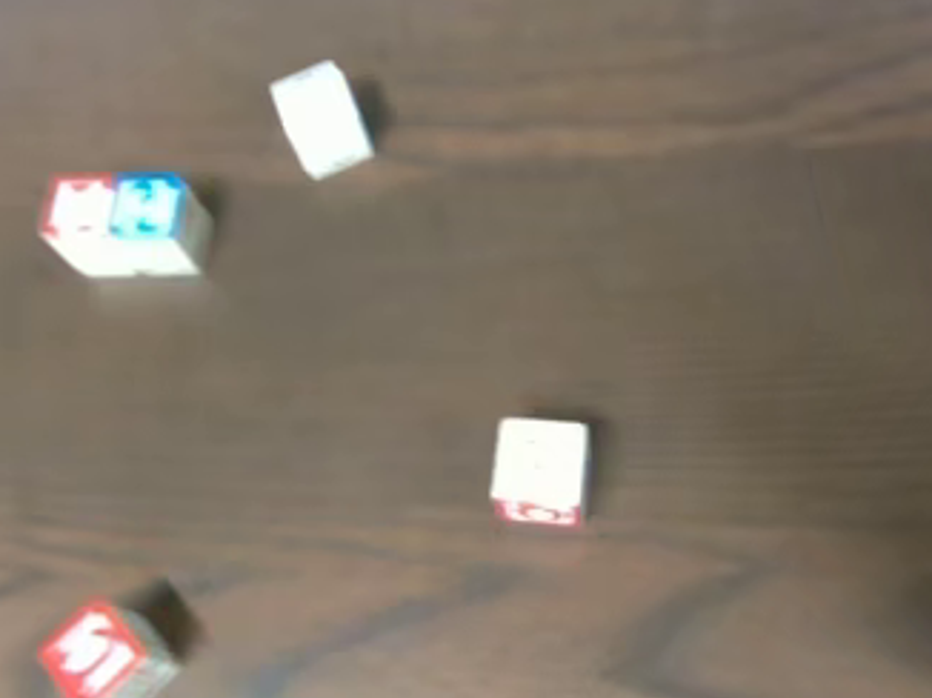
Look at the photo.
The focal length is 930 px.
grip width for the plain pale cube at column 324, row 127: 3.2 centimetres.
